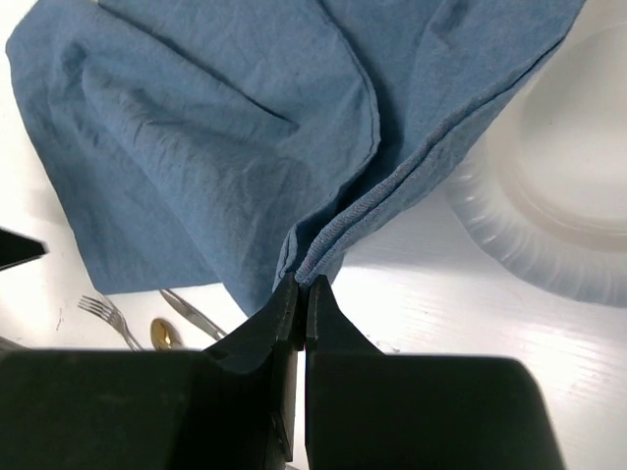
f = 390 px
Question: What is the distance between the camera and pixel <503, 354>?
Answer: 0.286 meters

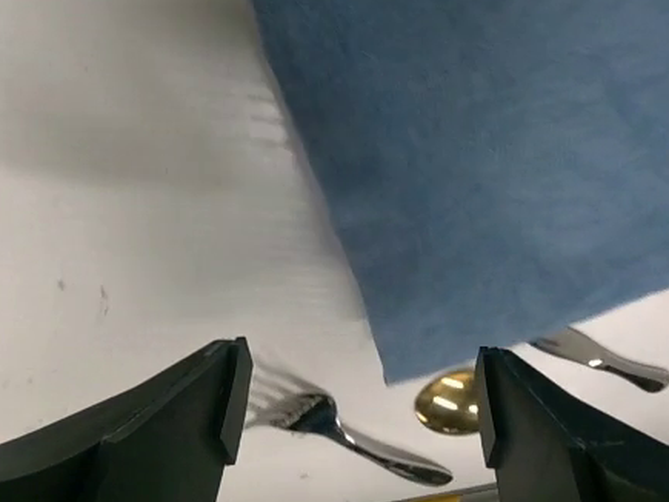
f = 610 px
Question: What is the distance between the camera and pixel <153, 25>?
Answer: 0.140 meters

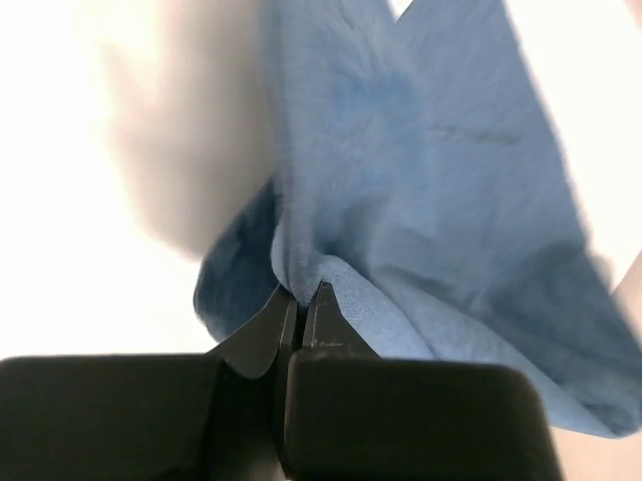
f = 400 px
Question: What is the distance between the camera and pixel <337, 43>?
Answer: 0.261 meters

